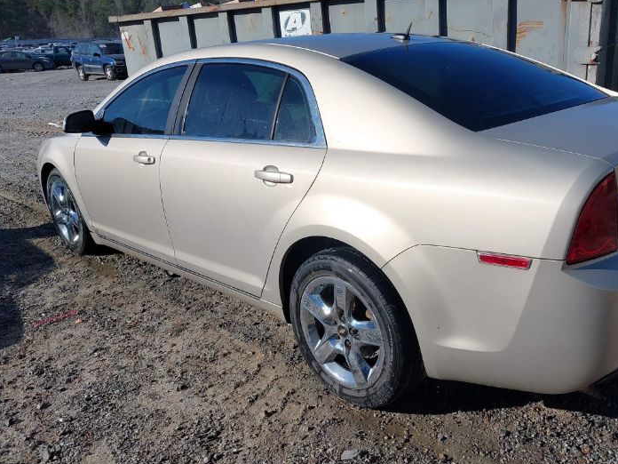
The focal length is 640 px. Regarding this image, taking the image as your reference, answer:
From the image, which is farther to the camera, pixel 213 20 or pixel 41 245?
pixel 213 20

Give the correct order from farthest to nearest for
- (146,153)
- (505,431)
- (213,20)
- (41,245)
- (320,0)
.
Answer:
1. (213,20)
2. (320,0)
3. (41,245)
4. (146,153)
5. (505,431)

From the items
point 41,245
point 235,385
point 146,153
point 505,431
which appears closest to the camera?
point 505,431

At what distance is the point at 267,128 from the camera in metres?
3.32

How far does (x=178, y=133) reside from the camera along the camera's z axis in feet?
12.7

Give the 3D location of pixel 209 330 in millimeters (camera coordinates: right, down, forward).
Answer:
(-613, 603, 3945)

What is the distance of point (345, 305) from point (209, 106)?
5.13ft

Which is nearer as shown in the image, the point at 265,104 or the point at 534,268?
the point at 534,268

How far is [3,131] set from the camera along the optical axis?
13.6 m

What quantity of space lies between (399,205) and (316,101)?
792 millimetres

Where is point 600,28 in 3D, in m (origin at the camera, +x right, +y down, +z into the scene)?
(2.72, -1.89, 5.88)

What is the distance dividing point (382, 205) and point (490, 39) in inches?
178

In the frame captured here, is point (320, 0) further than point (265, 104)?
Yes

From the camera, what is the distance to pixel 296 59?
3.26 m

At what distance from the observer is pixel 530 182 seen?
2257mm

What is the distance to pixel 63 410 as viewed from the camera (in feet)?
10.5

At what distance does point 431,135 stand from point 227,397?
163 centimetres

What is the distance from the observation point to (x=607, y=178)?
221 cm

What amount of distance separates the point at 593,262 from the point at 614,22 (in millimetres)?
5497

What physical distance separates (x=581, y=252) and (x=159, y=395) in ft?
7.06

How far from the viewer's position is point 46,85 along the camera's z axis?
2753cm

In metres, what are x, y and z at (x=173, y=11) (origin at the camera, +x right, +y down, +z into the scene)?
(-2.03, -3.32, 9.71)

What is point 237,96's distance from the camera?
141 inches
